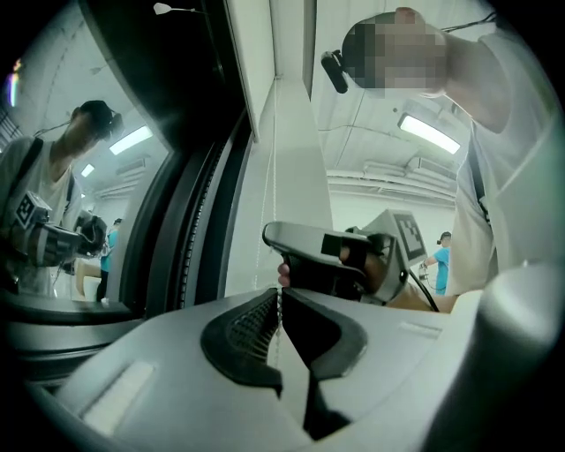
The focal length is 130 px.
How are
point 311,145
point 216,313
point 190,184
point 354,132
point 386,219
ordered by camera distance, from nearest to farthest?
point 216,313 < point 386,219 < point 190,184 < point 311,145 < point 354,132

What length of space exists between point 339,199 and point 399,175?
3.718 feet

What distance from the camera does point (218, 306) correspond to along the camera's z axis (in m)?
0.07

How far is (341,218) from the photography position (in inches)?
81.54

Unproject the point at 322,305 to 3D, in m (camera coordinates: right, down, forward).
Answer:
(0.026, 0.050, 0.073)

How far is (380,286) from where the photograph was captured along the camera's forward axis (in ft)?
0.33

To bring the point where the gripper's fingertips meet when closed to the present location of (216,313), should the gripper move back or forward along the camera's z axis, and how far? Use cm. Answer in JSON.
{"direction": "back", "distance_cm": 4.9}

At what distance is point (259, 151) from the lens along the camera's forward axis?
39.1 centimetres

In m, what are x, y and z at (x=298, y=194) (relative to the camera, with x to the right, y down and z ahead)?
(0.046, -0.075, 0.324)

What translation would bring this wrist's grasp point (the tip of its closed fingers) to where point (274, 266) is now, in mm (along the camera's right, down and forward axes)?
(-19, 33, 157)

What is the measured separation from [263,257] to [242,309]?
0.21 m

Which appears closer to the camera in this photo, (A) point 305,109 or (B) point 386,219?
(B) point 386,219

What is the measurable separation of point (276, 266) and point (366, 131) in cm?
204.8

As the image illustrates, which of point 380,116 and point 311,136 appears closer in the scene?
point 311,136

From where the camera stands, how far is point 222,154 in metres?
0.29

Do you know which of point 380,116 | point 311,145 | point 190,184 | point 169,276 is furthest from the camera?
point 380,116

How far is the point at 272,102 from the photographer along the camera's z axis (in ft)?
1.75

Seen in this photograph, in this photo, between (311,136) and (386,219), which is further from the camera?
(311,136)

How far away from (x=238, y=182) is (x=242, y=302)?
29.3cm

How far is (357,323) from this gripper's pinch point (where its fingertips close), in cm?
6.7

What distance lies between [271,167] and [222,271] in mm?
297

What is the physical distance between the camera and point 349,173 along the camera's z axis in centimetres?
172.9

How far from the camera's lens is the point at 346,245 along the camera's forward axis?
12.0 cm

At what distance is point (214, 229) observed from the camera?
263 mm

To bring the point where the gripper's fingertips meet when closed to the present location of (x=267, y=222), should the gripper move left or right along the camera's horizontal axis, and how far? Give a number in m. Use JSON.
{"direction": "left", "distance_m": 0.039}

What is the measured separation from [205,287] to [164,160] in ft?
1.21

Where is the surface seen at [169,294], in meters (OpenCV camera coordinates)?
(-0.190, 0.120, 0.173)
